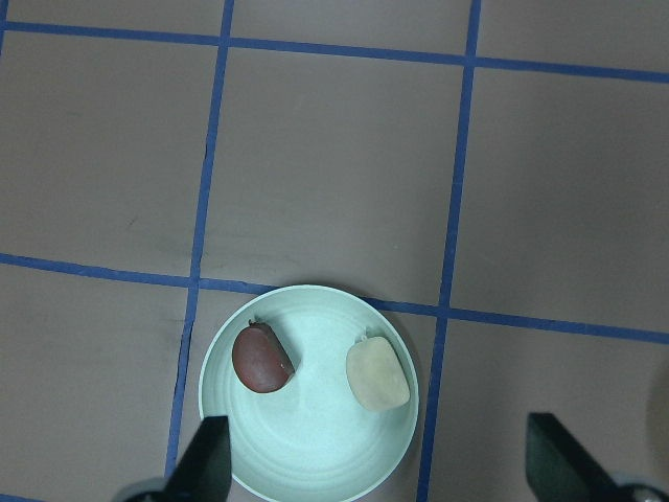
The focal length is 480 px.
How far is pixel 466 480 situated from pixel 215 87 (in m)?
0.453

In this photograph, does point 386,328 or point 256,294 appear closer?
point 386,328

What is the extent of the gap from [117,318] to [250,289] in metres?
0.138

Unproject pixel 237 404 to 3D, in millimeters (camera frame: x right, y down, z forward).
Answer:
(-97, 148, 465)

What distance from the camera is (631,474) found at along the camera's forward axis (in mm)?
440

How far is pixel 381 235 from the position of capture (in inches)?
18.43

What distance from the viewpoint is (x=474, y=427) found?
0.453 m

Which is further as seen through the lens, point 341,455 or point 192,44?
point 192,44

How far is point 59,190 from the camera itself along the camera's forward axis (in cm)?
49.5

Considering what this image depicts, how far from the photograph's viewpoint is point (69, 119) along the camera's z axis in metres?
0.498

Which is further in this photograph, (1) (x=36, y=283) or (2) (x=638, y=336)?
(1) (x=36, y=283)

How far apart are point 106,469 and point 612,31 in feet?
2.134

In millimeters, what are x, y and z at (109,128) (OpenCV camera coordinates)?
(-235, -125, 494)

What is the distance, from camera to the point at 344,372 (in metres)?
0.462

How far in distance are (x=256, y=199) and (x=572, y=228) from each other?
30.4 cm

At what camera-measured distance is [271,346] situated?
0.433 metres

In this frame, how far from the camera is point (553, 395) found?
0.448 meters

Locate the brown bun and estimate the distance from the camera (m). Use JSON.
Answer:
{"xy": [260, 358], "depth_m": 0.430}
